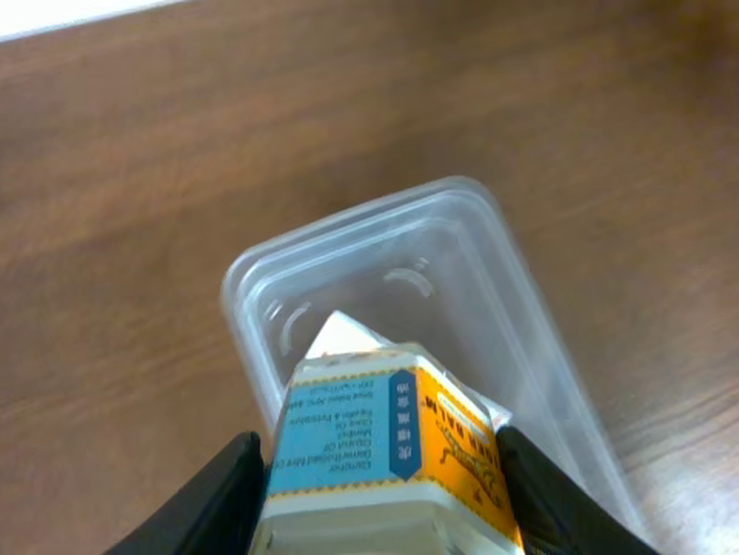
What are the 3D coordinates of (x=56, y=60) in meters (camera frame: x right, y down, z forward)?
(-0.207, -0.143, 0.333)

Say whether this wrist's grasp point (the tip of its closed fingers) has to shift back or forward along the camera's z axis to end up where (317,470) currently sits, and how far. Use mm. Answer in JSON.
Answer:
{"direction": "back", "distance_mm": 27}

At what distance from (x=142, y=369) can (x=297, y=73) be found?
0.222 m

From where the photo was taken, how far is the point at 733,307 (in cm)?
35.8

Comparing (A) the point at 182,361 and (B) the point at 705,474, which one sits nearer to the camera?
(A) the point at 182,361

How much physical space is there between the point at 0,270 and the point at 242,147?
0.163 m

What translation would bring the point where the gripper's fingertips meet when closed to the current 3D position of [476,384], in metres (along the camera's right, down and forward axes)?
(0.068, 0.035, 0.227)

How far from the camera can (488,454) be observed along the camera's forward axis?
3.44 inches

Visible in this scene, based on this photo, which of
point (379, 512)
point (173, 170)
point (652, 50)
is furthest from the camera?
point (652, 50)

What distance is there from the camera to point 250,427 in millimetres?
300

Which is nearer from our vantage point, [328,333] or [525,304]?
[328,333]

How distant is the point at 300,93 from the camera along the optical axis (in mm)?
351

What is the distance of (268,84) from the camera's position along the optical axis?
349mm

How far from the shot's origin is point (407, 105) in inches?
14.13

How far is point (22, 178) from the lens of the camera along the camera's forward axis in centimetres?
31.4

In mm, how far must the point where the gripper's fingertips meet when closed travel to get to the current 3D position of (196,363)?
235

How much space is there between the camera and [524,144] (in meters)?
0.364

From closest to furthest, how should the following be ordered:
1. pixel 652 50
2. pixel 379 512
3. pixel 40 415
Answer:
pixel 379 512, pixel 40 415, pixel 652 50

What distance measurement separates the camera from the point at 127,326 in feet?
0.996

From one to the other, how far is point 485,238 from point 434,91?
115 mm

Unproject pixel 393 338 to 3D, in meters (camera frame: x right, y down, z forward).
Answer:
(0.015, 0.039, 0.321)

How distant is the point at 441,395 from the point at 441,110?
1.027ft

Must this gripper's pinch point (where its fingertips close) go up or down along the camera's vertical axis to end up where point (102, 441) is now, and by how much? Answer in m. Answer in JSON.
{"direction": "down", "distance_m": 0.060}

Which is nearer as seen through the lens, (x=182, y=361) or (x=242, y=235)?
(x=182, y=361)

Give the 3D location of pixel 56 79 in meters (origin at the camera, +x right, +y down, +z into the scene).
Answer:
(-0.205, -0.130, 0.330)

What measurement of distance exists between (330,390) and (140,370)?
256mm

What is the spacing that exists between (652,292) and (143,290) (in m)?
0.344
